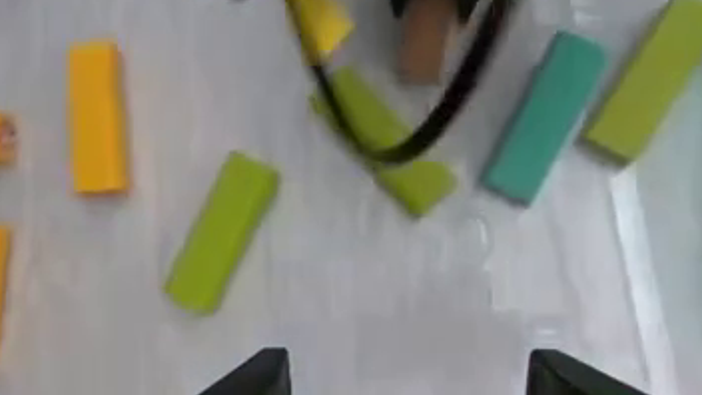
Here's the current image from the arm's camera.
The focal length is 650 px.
Horizontally in the image, is the small olive-green rectangular block at <675, 48> on the left or the right of the teal block at <569, 72>? Return JSON.
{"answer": "right"}
Is the teal block at <569, 72> under 4 cm across? Return JSON.
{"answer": true}
